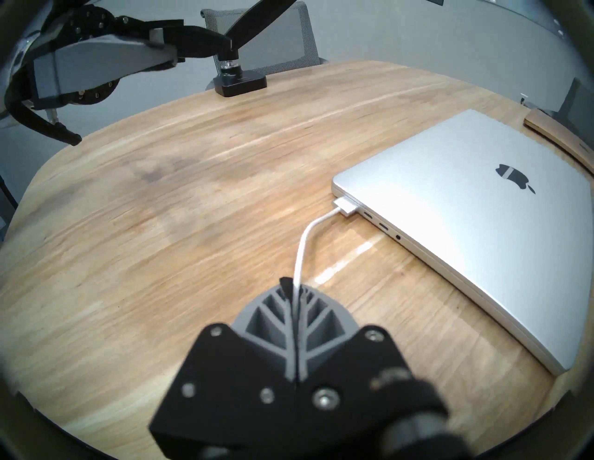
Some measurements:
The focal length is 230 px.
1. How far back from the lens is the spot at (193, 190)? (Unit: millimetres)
Looks like 217 millimetres.
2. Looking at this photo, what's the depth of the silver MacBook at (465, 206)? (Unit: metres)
0.161 metres from the camera.
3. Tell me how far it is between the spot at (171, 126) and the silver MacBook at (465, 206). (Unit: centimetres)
Around 39.9 centimetres.
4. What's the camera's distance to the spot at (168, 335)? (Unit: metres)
The depth is 0.123 metres.
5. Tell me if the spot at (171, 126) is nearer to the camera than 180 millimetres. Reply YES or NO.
NO
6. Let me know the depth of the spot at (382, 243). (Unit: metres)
0.162 metres from the camera.
